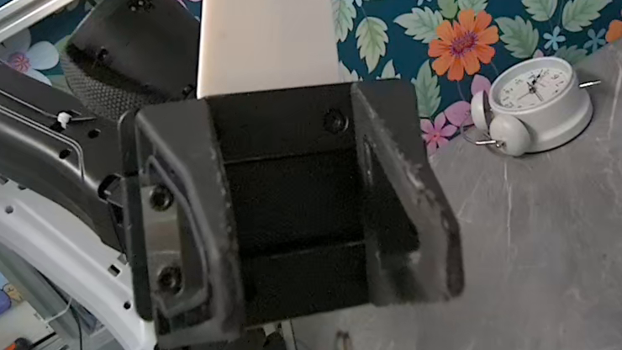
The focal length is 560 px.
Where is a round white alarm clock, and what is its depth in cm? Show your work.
Location: (535, 110)
Edge pixels: (489, 135), (577, 80)
Span in pixels = √((577 − 489)² + (135 − 80)²) = 104 px
Physical span ≈ 11.4 cm
Distance from the camera = focal length × physical span / span in pixels = 560 × 11.4 / 104 = 61.4 cm
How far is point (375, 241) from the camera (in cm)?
17.1
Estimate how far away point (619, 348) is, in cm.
43.3
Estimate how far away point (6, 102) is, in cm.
34.5
